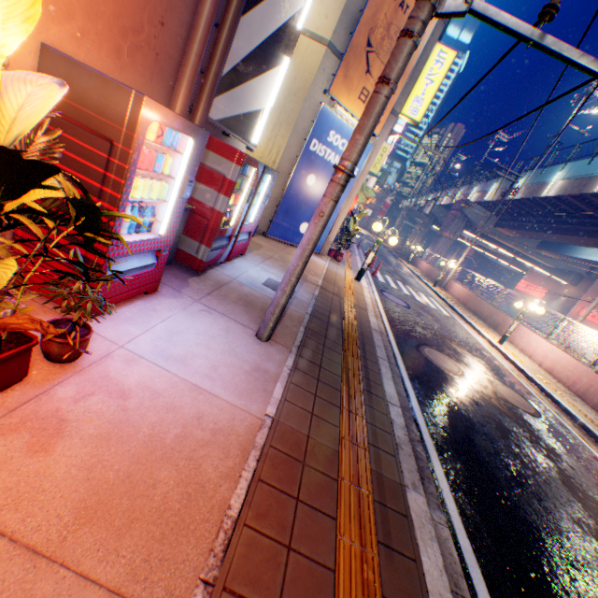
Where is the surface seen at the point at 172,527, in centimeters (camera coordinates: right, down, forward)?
(-74, 134, 175)

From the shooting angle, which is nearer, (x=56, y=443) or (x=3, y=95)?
(x=3, y=95)

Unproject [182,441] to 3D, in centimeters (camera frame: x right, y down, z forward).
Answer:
(-88, 108, 226)

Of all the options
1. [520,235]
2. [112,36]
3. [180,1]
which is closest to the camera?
[112,36]

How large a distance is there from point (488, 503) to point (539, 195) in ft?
88.7

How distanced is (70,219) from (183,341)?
5.32 ft

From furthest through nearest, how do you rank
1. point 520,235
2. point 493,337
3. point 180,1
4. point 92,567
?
point 520,235 > point 493,337 > point 180,1 > point 92,567

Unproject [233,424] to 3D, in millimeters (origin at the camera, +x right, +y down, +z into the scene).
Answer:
(-575, 1098, 2611)

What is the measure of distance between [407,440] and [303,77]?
9684mm

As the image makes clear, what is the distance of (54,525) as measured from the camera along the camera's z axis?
5.01 feet

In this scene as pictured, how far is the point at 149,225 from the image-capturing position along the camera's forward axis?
3387 millimetres

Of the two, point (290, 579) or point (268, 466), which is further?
point (268, 466)

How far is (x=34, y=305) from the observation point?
9.16 feet

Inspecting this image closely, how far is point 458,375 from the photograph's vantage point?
7.41 m

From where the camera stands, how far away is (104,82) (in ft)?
7.45

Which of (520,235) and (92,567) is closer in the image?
(92,567)

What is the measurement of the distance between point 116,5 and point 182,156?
125 cm

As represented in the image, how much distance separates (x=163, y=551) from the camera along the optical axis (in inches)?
64.3

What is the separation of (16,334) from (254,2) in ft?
16.2

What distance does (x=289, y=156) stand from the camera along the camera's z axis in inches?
374

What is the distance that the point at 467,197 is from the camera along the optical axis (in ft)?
121

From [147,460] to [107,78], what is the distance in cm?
280

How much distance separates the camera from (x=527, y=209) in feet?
88.7
